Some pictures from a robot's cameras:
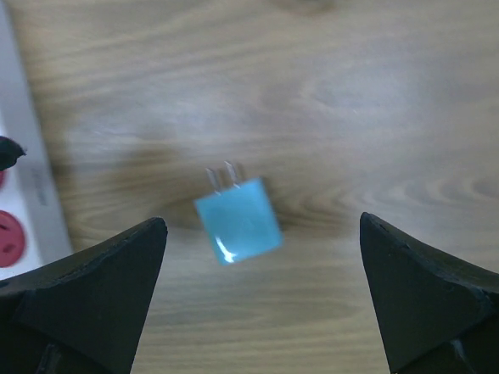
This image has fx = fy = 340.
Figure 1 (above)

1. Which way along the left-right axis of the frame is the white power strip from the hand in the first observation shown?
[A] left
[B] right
[A]
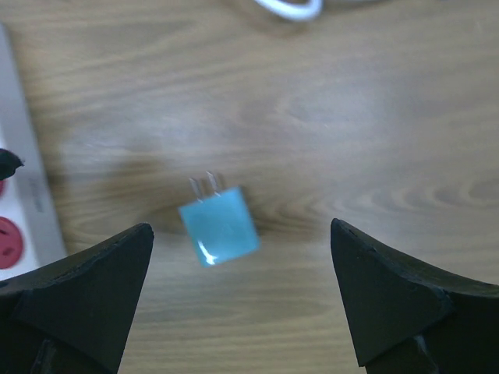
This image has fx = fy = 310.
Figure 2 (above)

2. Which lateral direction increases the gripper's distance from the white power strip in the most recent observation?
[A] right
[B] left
[A]
